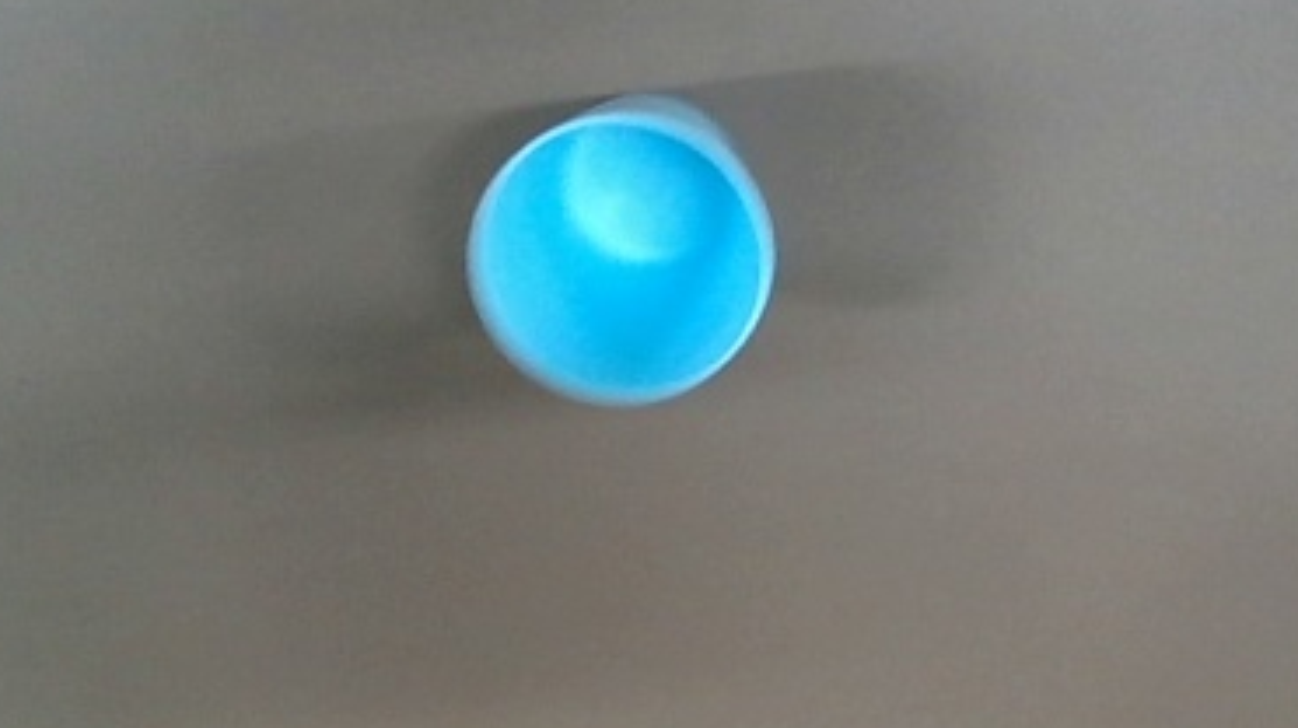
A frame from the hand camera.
The cup near <617, 243> — how wide is it in reality?
Answer:
9.1 cm, roughly.
